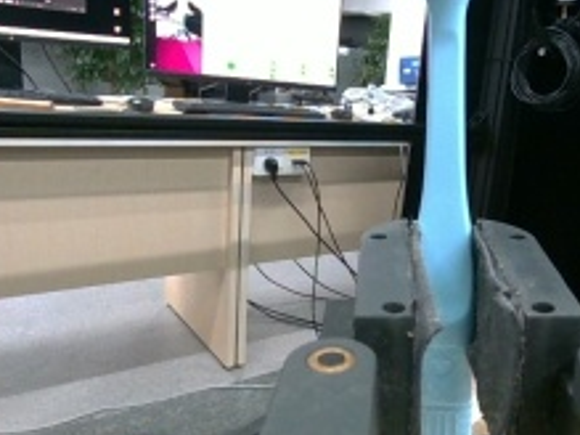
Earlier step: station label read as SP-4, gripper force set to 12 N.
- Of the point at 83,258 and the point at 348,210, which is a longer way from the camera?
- The point at 348,210
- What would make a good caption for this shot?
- A robot's-eye view of a light blue handle gripped near an office desk.
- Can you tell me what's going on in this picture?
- A dark gripper holds a long light blue object upright in front of a wooden desk with monitors on top and cables hanging from a power outlet.
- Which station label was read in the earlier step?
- The station label was SP-4.
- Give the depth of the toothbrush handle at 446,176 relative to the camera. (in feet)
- 0.3 feet
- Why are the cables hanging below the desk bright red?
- They aren't red; the cables hanging below the desk are black.
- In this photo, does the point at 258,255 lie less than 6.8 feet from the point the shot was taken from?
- Yep
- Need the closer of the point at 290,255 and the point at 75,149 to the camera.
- The point at 75,149
